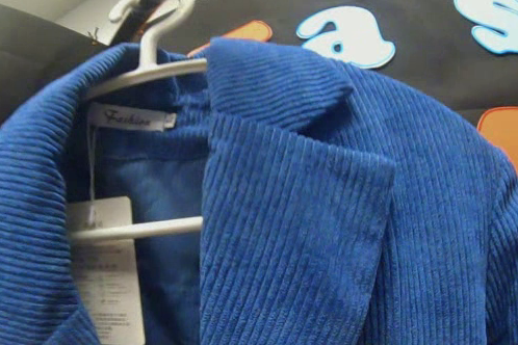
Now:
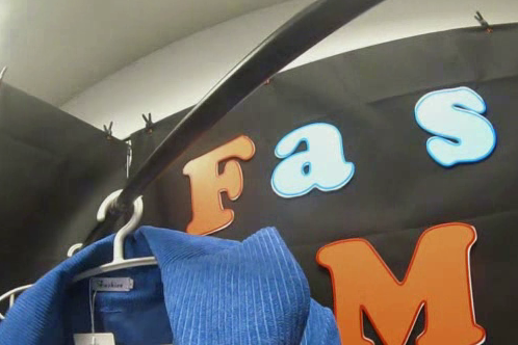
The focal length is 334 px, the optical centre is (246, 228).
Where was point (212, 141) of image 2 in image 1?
[218, 28]
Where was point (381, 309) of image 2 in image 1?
hidden
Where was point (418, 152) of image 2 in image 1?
[464, 37]
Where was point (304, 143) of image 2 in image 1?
[331, 25]
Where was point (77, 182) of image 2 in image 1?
hidden
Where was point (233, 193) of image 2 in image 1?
hidden
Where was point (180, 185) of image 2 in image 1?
hidden
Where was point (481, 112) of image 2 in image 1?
out of view
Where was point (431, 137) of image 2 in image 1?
[475, 26]
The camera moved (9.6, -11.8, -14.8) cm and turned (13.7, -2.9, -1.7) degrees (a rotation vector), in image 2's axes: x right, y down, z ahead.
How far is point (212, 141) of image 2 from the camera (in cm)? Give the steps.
Match in image 1: (218, 28)
Lens distortion: too large to triangulate
Depth by eye ≈ 110.9 cm
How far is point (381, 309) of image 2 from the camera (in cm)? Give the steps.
Match in image 1: hidden, so can't triangulate
Depth by eye ≈ 66.8 cm
